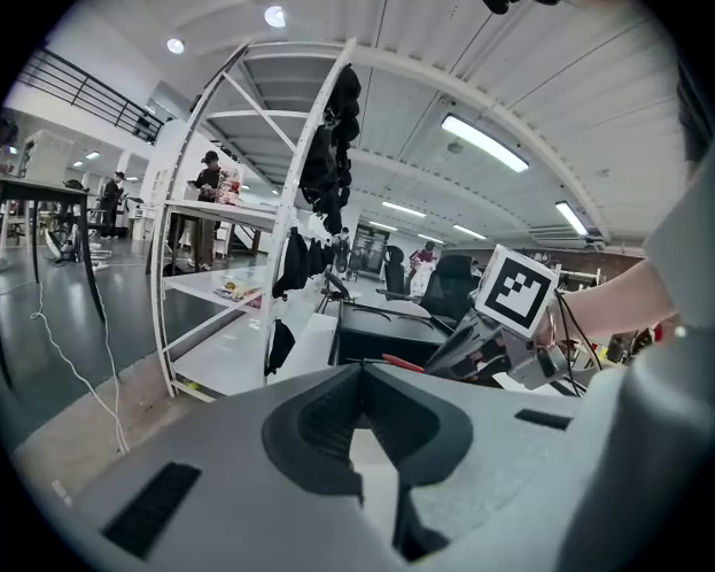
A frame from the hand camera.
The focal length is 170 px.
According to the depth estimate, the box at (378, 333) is 0.27 meters from the camera.
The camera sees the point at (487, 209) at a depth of 3.00 meters.
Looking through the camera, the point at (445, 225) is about 4.31 meters away.
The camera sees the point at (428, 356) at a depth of 0.29 meters.
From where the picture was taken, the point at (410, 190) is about 3.51 meters away.
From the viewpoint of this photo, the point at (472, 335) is 0.18 meters away.
